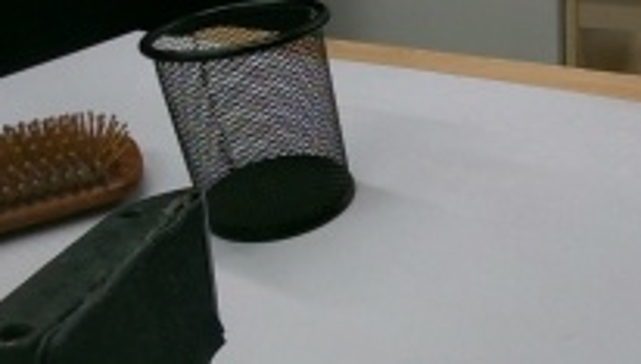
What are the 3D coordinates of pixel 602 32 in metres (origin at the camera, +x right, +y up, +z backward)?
(0.689, 0.368, -1.558)

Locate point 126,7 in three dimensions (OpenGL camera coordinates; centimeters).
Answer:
(-42.5, 39.3, -161.8)

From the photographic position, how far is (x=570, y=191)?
331 millimetres

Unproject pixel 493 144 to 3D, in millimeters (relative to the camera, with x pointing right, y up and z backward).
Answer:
(104, 22, -393)

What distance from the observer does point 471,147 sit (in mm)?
393

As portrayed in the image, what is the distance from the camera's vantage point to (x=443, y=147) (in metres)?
0.40

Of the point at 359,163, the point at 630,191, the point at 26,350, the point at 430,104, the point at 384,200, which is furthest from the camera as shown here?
the point at 430,104

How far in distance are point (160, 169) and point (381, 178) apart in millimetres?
145

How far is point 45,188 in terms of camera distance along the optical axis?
1.305 ft

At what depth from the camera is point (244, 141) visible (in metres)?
0.32

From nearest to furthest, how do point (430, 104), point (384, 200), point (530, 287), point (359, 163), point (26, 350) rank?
point (26, 350)
point (530, 287)
point (384, 200)
point (359, 163)
point (430, 104)

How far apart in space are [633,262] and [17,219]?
1.025ft

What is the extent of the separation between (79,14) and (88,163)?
49.22 inches

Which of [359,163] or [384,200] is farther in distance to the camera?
[359,163]

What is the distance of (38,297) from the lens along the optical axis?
0.07 meters

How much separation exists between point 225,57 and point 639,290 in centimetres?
19.8

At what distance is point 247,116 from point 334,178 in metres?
0.06

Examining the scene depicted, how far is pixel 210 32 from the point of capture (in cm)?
36.4

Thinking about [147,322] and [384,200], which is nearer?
[147,322]

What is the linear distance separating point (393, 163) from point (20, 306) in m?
0.33

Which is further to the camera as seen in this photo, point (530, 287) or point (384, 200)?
point (384, 200)

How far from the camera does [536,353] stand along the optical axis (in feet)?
0.78

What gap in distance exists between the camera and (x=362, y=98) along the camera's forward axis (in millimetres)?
493
